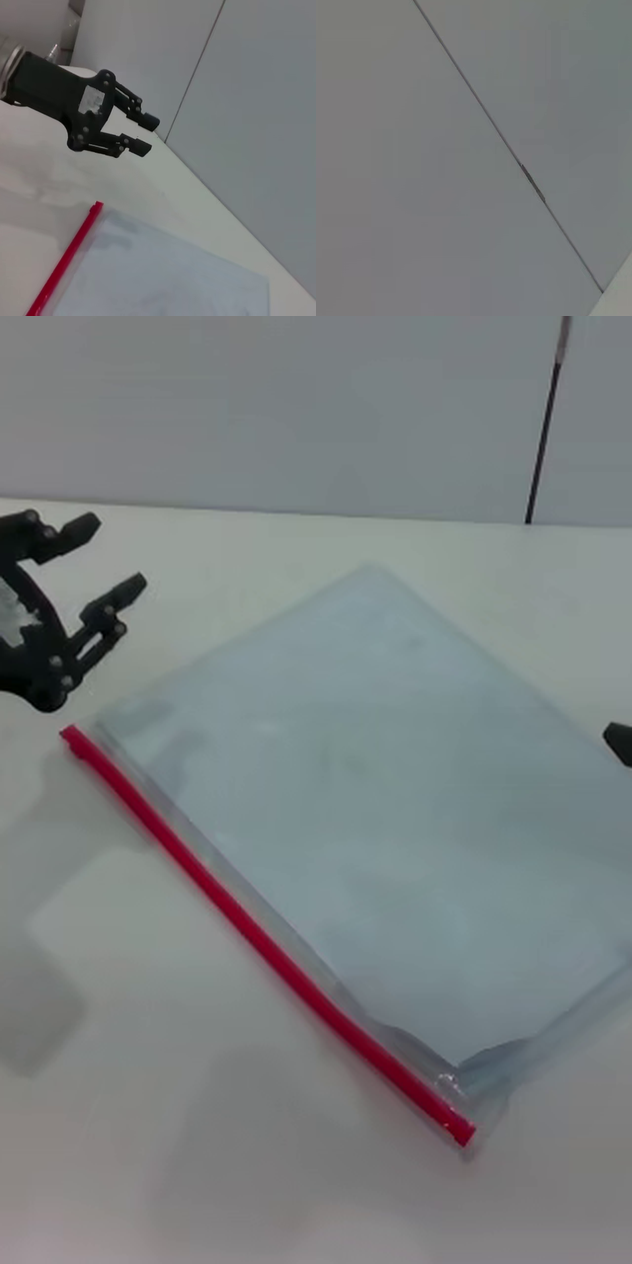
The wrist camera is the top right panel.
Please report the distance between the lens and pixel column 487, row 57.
476 millimetres.
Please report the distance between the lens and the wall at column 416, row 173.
406 millimetres.
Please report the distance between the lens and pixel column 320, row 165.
359 millimetres.
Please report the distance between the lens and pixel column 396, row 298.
376 millimetres.
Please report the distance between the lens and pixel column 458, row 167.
432 millimetres.
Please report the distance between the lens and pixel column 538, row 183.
486 millimetres.
